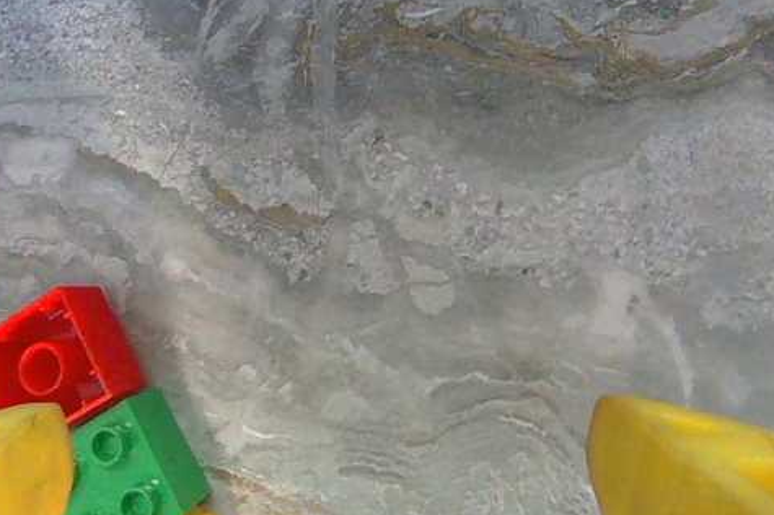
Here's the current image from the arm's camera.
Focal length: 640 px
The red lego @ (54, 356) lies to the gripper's left.
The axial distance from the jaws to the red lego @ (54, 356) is 6.2 centimeters.
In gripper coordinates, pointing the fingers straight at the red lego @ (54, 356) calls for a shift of 7.1 centimeters left and 3.8 centimeters down.
